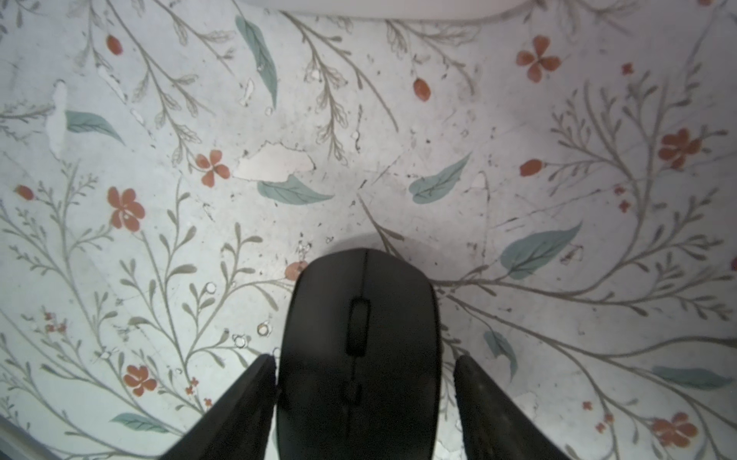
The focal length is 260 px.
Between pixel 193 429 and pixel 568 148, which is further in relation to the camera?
pixel 568 148

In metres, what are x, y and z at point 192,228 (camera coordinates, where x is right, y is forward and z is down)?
(-0.076, 0.114, 0.001)

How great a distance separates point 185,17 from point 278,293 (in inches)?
4.42

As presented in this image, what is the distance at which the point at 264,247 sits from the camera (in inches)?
4.39

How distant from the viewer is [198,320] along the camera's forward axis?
11.9cm

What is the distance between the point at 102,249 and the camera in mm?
119

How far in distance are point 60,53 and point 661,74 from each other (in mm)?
238

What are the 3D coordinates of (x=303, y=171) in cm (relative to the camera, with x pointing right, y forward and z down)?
(-2.6, 10.6, -2.1)

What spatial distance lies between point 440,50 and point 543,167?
0.06 meters

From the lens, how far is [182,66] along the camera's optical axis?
106 mm

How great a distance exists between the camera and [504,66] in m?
0.10

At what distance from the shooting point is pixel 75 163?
0.380ft

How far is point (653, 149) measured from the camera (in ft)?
0.31

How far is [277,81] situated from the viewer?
10.3cm

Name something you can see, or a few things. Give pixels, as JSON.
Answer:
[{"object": "loose black mouse", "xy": [359, 319]}]

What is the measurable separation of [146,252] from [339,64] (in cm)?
11.5

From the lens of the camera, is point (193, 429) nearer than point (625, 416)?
Yes

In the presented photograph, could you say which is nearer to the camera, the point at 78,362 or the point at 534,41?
the point at 534,41
